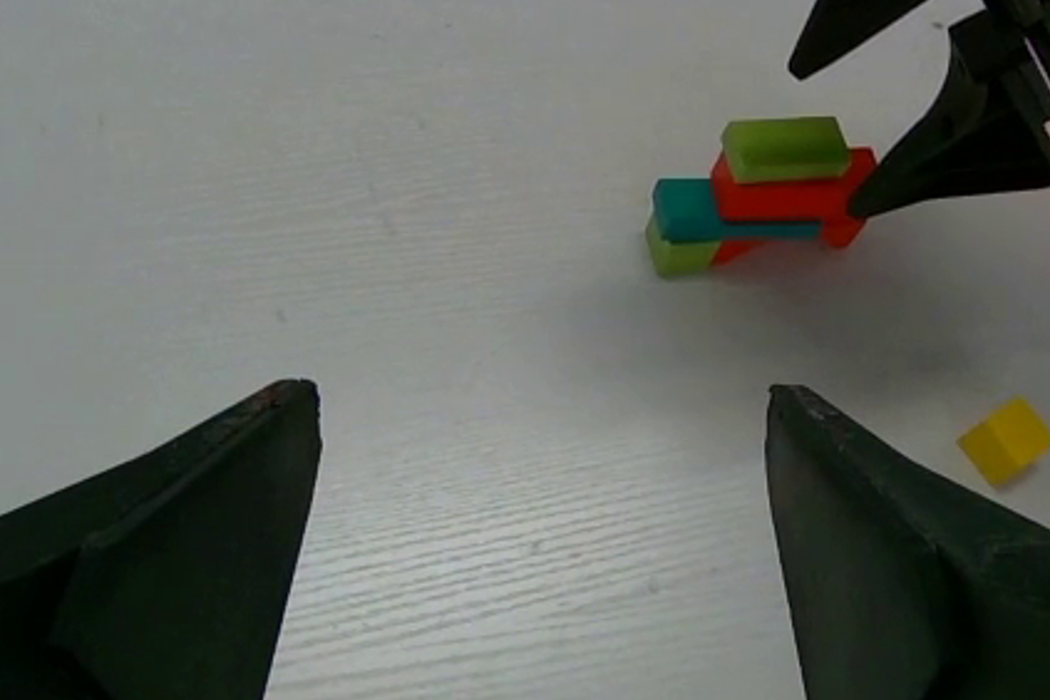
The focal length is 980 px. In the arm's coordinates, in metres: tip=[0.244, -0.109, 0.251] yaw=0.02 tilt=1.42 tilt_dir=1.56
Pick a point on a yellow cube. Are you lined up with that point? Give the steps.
Yellow cube: at (1014, 435)
Going straight down, the gripper lands at: (432, 675)
Error right in the image ≈ 0.237 m
Error up in the image ≈ 0.100 m
Image right, in the arm's axes = (cos(yaw), sin(yaw)) = (cos(0.02), sin(0.02)) = (1.000, 0.020)
Image up, in the arm's axes = (-sin(yaw), cos(yaw)) = (-0.020, 1.000)
Move = error right · image right + error up · image up = 0.237 · (1.000, 0.020) + 0.100 · (-0.020, 1.000) = (0.235, 0.105) m
Target = tip + move = (0.244, -0.109) + (0.235, 0.105) = (0.479, -0.004) m
Distance to move = √(0.235² + 0.105²) = 0.257 m
Lined up (within 0.02 m)? 0.257 ≥ 0.02, so no
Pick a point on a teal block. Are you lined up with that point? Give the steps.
Teal block: at (681, 199)
Going straight down, the gripper lands at: (432, 675)
Error right in the image ≈ 0.091 m
Error up in the image ≈ 0.194 m
Image right, in the arm's axes = (cos(yaw), sin(yaw)) = (cos(0.02), sin(0.02)) = (1.000, 0.020)
Image up, in the arm's axes = (-sin(yaw), cos(yaw)) = (-0.020, 1.000)
Move = error right · image right + error up · image up = 0.091 · (1.000, 0.020) + 0.194 · (-0.020, 1.000) = (0.087, 0.196) m
Target = tip + move = (0.244, -0.109) + (0.087, 0.196) = (0.331, 0.087) m
Distance to move = √(0.087² + 0.196²) = 0.214 m
Lined up (within 0.02 m)? 0.214 ≥ 0.02, so no
